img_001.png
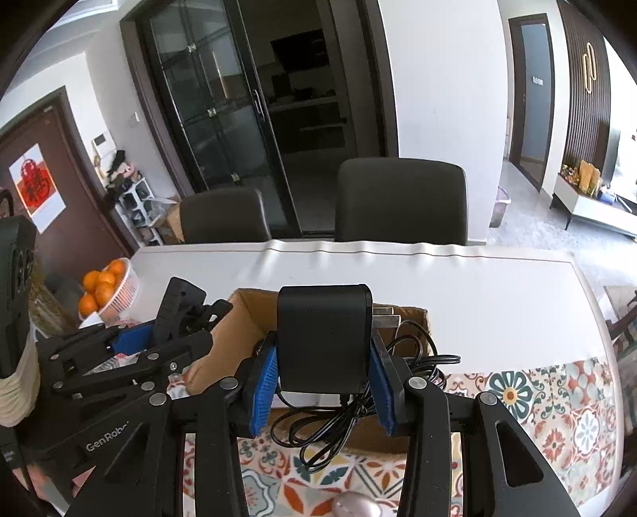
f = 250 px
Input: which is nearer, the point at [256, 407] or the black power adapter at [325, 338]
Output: The point at [256, 407], by the look of it.
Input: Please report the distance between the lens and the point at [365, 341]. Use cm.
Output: Depth: 10.3 centimeters.
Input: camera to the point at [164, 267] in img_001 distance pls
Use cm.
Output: I'd estimate 65.3 centimeters.
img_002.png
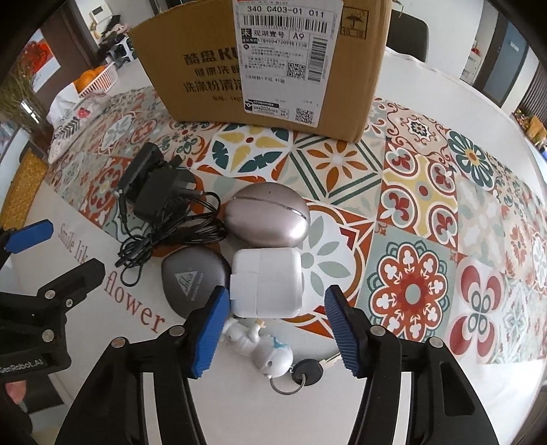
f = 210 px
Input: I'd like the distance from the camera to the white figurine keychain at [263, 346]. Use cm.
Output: Looks like 11.7 centimeters.
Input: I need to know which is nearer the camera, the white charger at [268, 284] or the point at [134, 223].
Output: It's the white charger at [268, 284].
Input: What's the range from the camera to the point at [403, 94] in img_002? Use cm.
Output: 22.1 centimeters or so.
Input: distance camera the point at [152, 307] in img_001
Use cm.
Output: Around 53.8 centimeters.
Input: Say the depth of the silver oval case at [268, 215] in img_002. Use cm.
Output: Approximately 14.1 centimeters.
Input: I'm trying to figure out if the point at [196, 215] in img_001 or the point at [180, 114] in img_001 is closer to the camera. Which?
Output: The point at [196, 215] in img_001 is closer to the camera.
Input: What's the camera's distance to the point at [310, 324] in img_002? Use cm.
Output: 14.0 centimeters from the camera.
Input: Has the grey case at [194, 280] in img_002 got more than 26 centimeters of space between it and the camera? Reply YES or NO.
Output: NO
